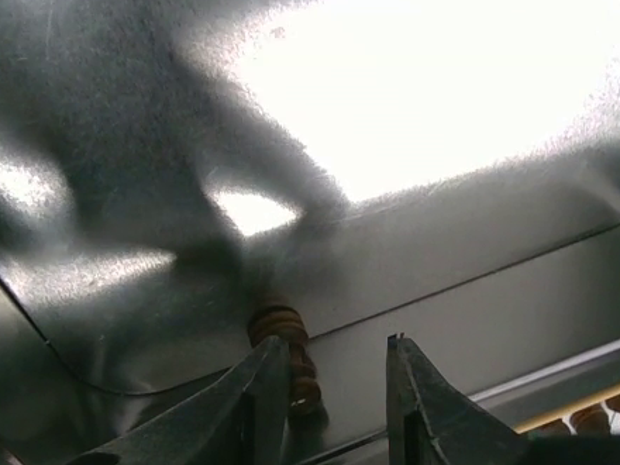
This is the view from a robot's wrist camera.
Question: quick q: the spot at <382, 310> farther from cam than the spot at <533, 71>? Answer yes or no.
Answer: Yes

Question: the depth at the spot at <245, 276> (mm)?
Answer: 161 millimeters

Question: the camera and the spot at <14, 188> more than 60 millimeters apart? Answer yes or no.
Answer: Yes

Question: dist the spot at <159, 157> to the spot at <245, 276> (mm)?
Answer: 41 millimeters

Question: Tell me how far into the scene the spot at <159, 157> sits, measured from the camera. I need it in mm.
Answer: 136 millimeters

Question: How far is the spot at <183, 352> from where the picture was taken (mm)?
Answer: 172 millimeters

